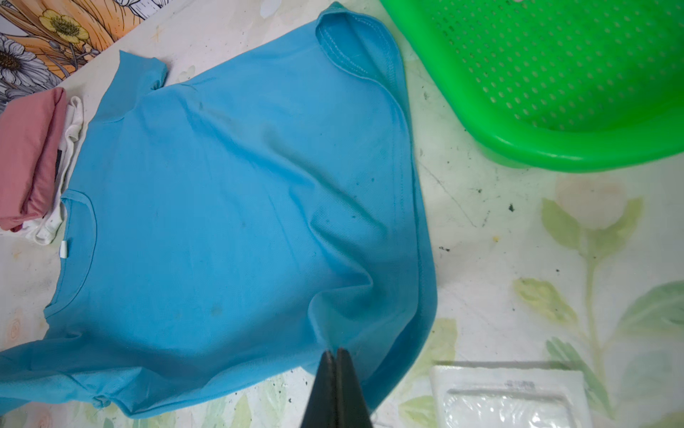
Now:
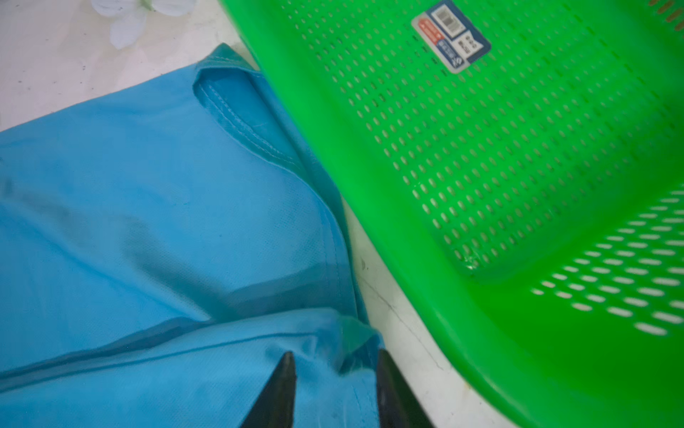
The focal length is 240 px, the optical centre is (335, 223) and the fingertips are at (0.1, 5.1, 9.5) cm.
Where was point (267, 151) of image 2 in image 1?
[359, 72]
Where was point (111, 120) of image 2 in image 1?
[257, 64]
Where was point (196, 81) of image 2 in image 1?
[318, 25]
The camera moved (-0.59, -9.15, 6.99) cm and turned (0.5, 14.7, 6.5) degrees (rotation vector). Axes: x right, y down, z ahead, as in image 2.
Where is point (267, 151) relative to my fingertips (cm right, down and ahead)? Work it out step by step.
Same point in image 1: (359, 72)
Lens distortion: small, but non-square pixels can throw off triangulation
Estimated depth ≈ 18.2 cm
Right of the camera ≈ -5.2 cm
Down from the camera ≈ -5.1 cm
From the fingertips = (right, down, depth) - fingertips = (-5.2, -5.1, 18.2) - (0.1, 5.1, 9.5) = (-5.3, -10.2, 8.7) cm
Would the fingertips close on that exact spot? no
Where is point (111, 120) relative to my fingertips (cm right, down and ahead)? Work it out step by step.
Same point in image 1: (257, 64)
Lens distortion: small, but non-square pixels can throw off triangulation
Estimated depth ≈ 20.5 cm
Right of the camera ≈ -19.2 cm
Down from the camera ≈ -8.3 cm
From the fingertips = (right, down, depth) - fingertips = (-19.2, -8.3, 20.5) - (0.1, 5.1, 9.5) = (-19.3, -13.4, 11.0) cm
Would the fingertips close on that exact spot? no
